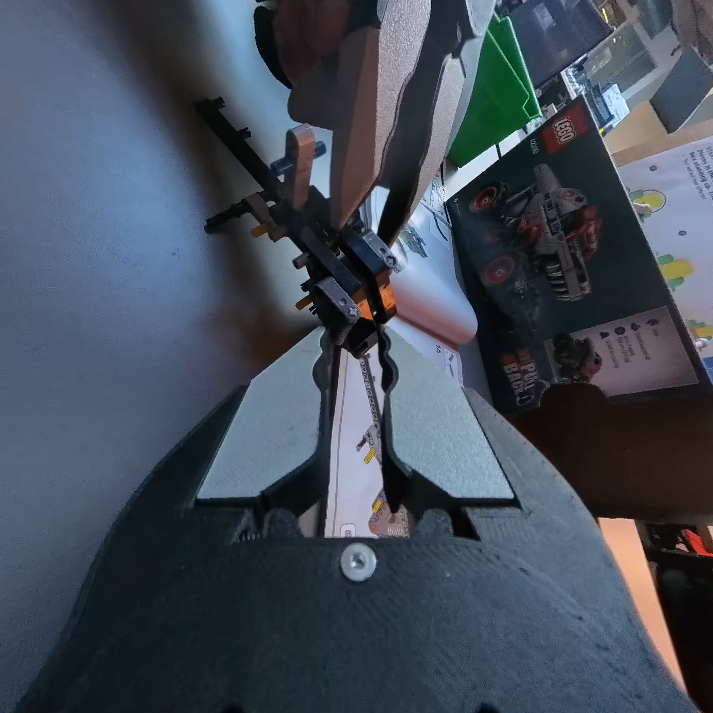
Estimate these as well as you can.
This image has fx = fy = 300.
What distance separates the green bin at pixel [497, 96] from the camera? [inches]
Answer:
Estimated at 13.0 in.
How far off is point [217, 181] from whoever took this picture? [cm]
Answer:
It's roughly 17.2 cm from the lens.
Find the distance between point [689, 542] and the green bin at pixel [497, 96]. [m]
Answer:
Estimated: 3.889 m.
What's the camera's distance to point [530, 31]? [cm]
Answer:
125.6 cm from the camera.
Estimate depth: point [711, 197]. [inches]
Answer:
Depth: 12.5 in.
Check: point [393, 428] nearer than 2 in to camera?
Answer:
No.
